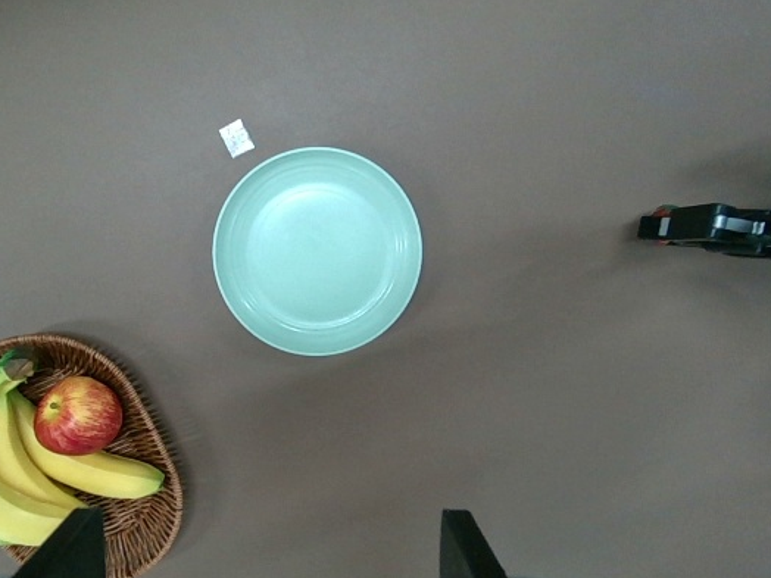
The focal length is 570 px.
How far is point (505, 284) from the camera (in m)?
0.57
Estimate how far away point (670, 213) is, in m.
0.50
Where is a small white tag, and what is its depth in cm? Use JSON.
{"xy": [236, 137], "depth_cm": 54.2}
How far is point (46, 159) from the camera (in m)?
0.55
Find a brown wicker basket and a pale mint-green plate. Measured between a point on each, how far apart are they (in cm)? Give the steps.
Brown wicker basket: at (137, 522), depth ≈ 60.5 cm
Pale mint-green plate: at (317, 252), depth ≈ 55.7 cm
Offset across the image ≈ 34.2 cm
Depth offset = 60.5 − 55.7 = 4.8 cm
Distance = √(offset across the image² + depth offset²) = √(34.2² + 4.8²) = 34.5 cm
